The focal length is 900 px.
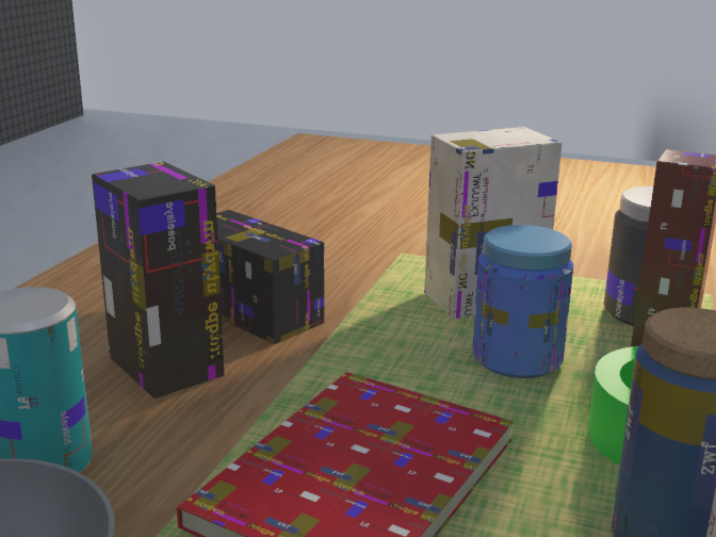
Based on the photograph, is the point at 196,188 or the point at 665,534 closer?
the point at 665,534

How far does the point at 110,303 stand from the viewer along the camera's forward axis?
73.2 centimetres

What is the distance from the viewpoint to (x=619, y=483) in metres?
0.538

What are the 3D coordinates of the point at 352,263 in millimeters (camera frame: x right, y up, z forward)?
(-7, 5, 975)

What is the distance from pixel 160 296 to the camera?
0.677 m

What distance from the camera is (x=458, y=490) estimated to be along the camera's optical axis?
1.895ft

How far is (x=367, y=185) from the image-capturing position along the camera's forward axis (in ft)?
4.085

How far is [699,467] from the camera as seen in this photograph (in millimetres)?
491

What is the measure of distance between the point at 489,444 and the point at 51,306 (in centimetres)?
30.5

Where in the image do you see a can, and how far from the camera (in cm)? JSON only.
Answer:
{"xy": [32, 376], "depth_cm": 55.6}

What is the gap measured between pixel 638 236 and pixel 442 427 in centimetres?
28.4

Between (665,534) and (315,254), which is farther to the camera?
(315,254)

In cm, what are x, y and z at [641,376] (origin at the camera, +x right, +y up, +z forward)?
(15.5, -5.9, 50.1)

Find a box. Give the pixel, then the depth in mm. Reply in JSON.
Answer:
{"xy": [160, 275], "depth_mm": 671}

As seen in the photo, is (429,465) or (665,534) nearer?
(665,534)

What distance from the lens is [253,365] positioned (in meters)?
0.756

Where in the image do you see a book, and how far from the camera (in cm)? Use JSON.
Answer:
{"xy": [353, 468], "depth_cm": 59.0}

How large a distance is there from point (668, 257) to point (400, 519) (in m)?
0.293

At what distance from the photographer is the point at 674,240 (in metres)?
0.673
